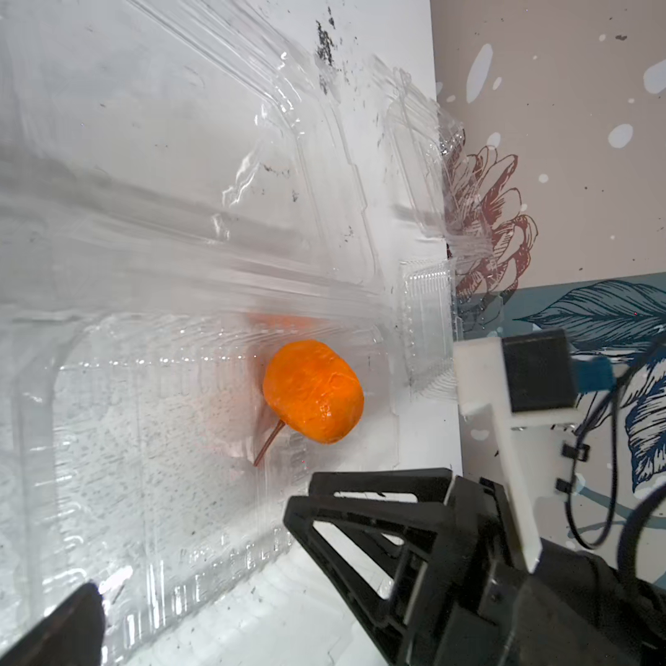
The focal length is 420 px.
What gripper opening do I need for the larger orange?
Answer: 2.2 inches.
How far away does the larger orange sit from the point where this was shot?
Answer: 8.6 inches.
